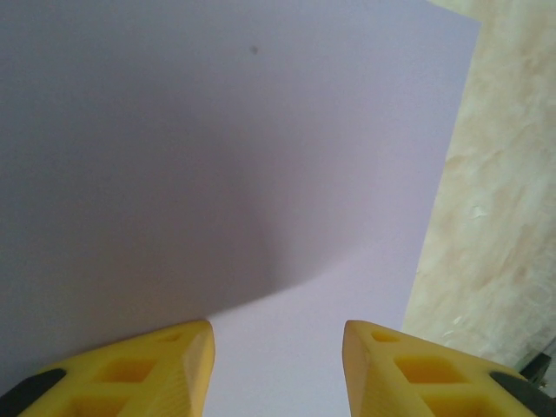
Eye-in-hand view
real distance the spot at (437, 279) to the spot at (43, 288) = 0.162 m
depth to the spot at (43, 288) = 0.064 m
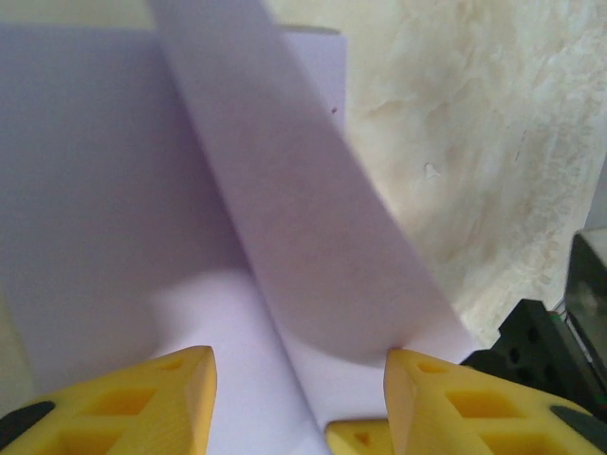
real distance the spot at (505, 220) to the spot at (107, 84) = 0.269 m
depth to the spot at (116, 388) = 0.071 m
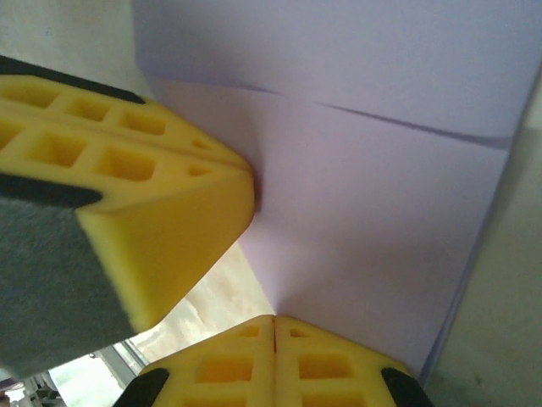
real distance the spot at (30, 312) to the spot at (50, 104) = 0.043 m
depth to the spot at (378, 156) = 0.061 m
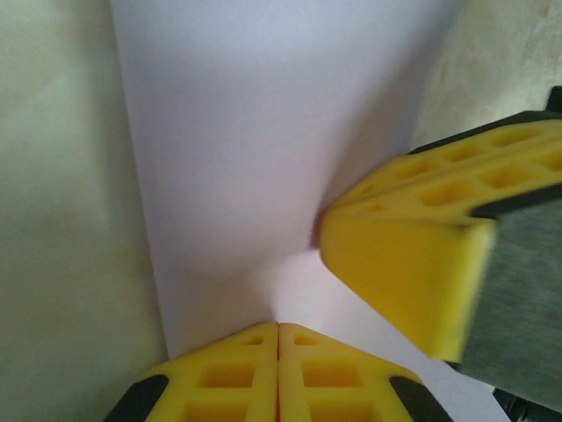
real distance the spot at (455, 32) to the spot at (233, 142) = 0.110 m
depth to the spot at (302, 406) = 0.055 m
